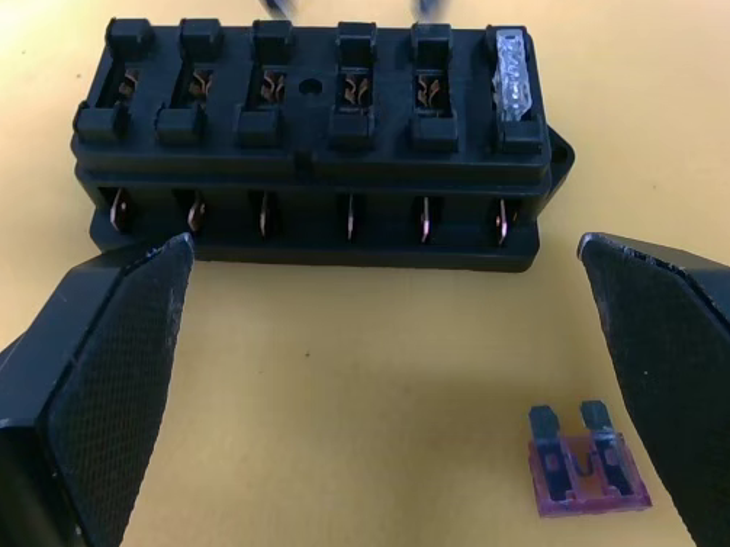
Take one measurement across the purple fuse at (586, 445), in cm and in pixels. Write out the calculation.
Physical span ≈ 1.8 cm
Edges: (582, 402), (593, 514)
Span in the image = sqrt((593 - 582)^2 + (514 - 402)^2) = 113 px
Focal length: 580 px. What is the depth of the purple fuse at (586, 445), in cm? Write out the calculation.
Depth = focal length * physical span / span in the image = 580 * 1.8 / 113 = 9.2 cm
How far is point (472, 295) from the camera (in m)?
0.116
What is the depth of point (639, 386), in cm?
8.2
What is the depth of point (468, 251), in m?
0.113
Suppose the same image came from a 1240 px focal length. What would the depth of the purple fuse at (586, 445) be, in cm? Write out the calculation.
Depth = focal length * physical span / span in the image = 1240 * 1.8 / 113 = 19.8 cm
